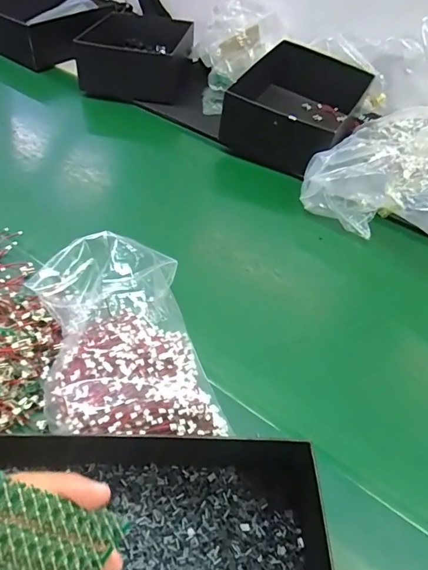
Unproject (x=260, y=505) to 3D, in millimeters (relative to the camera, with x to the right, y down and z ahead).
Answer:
(33, 159, 315)

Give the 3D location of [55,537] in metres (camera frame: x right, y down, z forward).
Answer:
(-0.078, 0.124, 0.213)

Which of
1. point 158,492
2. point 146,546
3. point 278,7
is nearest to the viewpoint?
point 146,546

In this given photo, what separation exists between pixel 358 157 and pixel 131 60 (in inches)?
18.27

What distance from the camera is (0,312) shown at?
435mm

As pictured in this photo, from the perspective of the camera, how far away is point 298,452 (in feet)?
1.109

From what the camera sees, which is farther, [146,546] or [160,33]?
[160,33]

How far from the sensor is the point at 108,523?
228mm

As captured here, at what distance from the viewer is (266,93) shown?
876mm

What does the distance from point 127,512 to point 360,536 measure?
0.655ft

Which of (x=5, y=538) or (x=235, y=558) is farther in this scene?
(x=235, y=558)

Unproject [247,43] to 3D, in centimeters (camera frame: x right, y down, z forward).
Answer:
(6.4, -46.4, 83.4)

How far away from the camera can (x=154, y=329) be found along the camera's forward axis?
433 mm

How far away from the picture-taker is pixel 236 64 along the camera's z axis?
2.819 feet

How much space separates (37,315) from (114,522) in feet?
0.896

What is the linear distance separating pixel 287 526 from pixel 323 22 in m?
1.351

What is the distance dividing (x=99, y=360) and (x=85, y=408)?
4.5 centimetres

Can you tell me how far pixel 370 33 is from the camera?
1197 mm

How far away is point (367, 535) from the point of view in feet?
1.197

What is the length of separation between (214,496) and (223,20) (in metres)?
0.908

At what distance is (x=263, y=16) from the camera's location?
86.8cm

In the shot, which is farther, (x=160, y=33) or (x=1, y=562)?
(x=160, y=33)

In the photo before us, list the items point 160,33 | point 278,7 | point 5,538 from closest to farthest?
1. point 5,538
2. point 160,33
3. point 278,7
